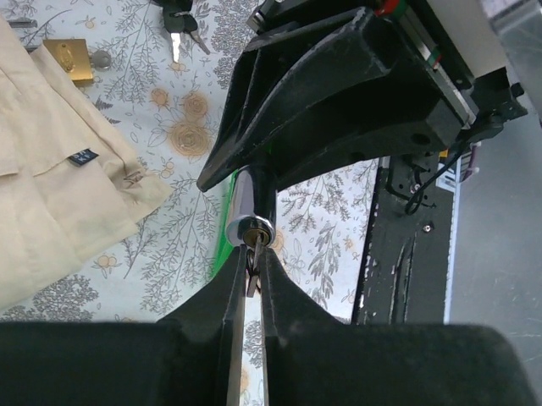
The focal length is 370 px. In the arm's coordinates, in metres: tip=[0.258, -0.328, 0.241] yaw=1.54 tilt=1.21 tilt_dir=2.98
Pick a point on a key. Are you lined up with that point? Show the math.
Key: pixel (190, 23)
Going straight down, the gripper lands at: (178, 293)
Gap right in the picture: about -0.011 m, ignoring height (the point only appears right of the landing spot because of the viewpoint)
Gap up in the picture: about 0.302 m
Picture right, in the arm's axes = (cos(yaw), sin(yaw)) = (cos(1.54), sin(1.54)) = (0.031, 1.000)
Picture up, in the arm's axes = (-sin(yaw), cos(yaw)) = (-1.000, 0.031)
Move = gap right * picture right + gap up * picture up = -0.011 * (0.031, 1.000) + 0.302 * (-1.000, 0.031) = (-0.302, -0.002) m
Target = tip + move = (0.258, -0.328) + (-0.302, -0.002) = (-0.044, -0.330) m
Length of the move = sqrt((-0.302)^2 + (-0.002)^2) = 0.302 m
Lined up (within 0.02 m)? 0.302 >= 0.02, so no
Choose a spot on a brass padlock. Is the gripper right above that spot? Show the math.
Brass padlock: pixel (69, 50)
Going straight down, the gripper lands at: (178, 293)
Gap right in the picture: about -0.128 m
Gap up in the picture: about 0.229 m
Picture right, in the arm's axes = (cos(yaw), sin(yaw)) = (cos(1.54), sin(1.54)) = (0.031, 1.000)
Picture up, in the arm's axes = (-sin(yaw), cos(yaw)) = (-1.000, 0.031)
Move = gap right * picture right + gap up * picture up = -0.128 * (0.031, 1.000) + 0.229 * (-1.000, 0.031) = (-0.233, -0.121) m
Target = tip + move = (0.258, -0.328) + (-0.233, -0.121) = (0.025, -0.449) m
Length of the move = sqrt((-0.233)^2 + (-0.121)^2) = 0.263 m
Lined up (within 0.02 m)? 0.263 >= 0.02, so no
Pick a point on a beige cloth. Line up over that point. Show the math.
Beige cloth: pixel (11, 213)
Going straight down, the gripper lands at: (178, 293)
Gap right in the picture: about -0.136 m
Gap up in the picture: about 0.050 m
Picture right, in the arm's axes = (cos(yaw), sin(yaw)) = (cos(1.54), sin(1.54)) = (0.031, 1.000)
Picture up, in the arm's axes = (-sin(yaw), cos(yaw)) = (-1.000, 0.031)
Move = gap right * picture right + gap up * picture up = -0.136 * (0.031, 1.000) + 0.050 * (-1.000, 0.031) = (-0.054, -0.134) m
Target = tip + move = (0.258, -0.328) + (-0.054, -0.134) = (0.204, -0.462) m
Length of the move = sqrt((-0.054)^2 + (-0.134)^2) = 0.144 m
Lined up before the move (within 0.02 m)? 0.144 >= 0.02, so no
